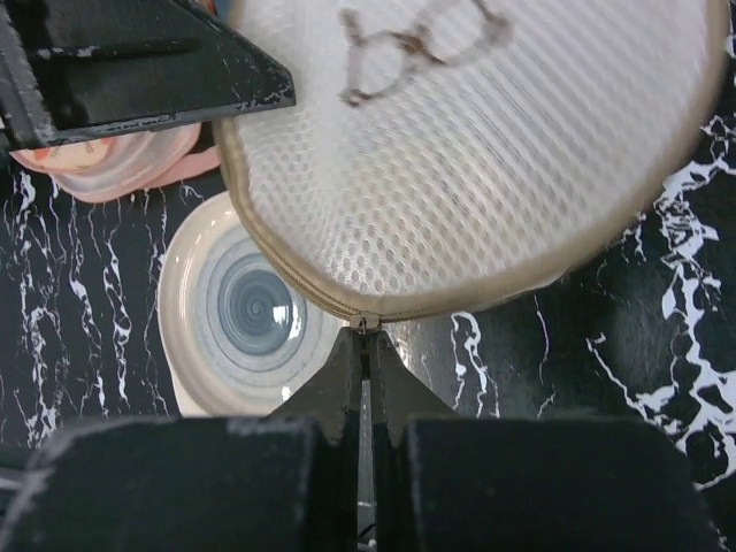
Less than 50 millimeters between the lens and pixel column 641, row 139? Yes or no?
no
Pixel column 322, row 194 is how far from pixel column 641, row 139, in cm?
Approximately 9.0 centimeters.
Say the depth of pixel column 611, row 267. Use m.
0.258 meters or so.
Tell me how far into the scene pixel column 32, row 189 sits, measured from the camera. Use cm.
49.3 centimeters.
